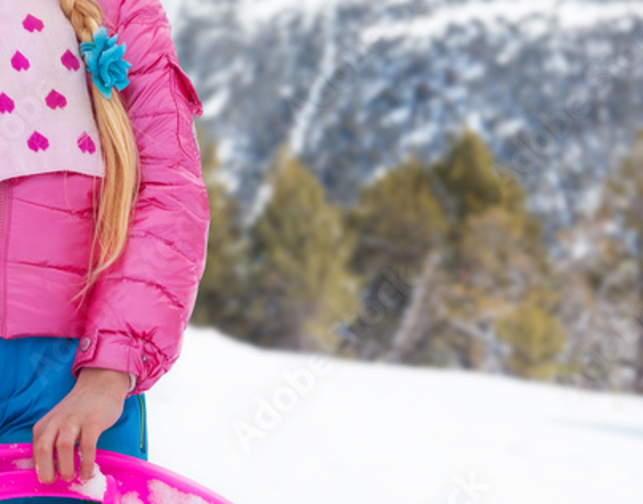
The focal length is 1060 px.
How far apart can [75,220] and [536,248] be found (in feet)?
97.8

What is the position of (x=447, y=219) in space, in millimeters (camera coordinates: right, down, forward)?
(3598, -972, 31398)

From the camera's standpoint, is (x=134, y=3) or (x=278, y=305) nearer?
(x=134, y=3)

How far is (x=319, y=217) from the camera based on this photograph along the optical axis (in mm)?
28532

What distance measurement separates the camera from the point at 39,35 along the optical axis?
4.68 feet

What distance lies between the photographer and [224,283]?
28.1m

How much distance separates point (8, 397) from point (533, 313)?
27.0 m

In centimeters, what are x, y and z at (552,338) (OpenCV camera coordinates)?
(573, 214, 2770)

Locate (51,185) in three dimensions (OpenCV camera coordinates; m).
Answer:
(-0.37, -0.09, 1.41)

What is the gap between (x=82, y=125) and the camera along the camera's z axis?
56.2 inches

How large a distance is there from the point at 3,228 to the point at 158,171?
0.23m

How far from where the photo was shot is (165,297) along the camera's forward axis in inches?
55.1

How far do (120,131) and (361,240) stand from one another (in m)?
30.6

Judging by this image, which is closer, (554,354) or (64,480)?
(64,480)

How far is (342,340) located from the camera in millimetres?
30550

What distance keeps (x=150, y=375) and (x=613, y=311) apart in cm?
2885

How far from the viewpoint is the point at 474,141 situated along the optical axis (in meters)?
32.3

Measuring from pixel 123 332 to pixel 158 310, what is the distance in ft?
0.18

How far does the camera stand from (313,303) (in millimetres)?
28233

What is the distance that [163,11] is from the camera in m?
1.55
